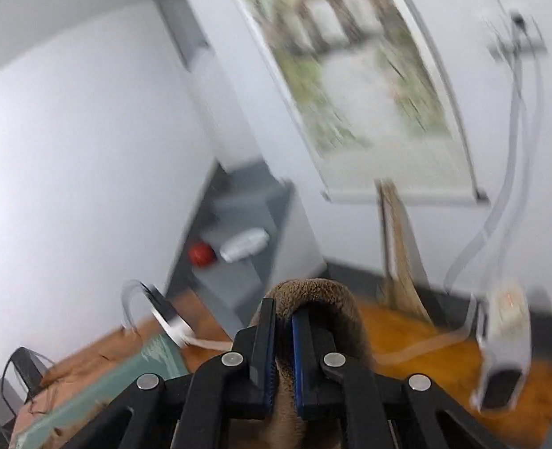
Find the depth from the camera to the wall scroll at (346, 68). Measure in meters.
0.854 meters
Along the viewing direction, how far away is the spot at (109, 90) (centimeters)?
174.2 centimeters
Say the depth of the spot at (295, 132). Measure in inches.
51.3 inches
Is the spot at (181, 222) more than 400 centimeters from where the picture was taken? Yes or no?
no
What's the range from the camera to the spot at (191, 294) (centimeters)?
83.9 centimeters
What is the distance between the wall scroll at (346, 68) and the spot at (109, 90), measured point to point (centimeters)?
192.5 centimeters
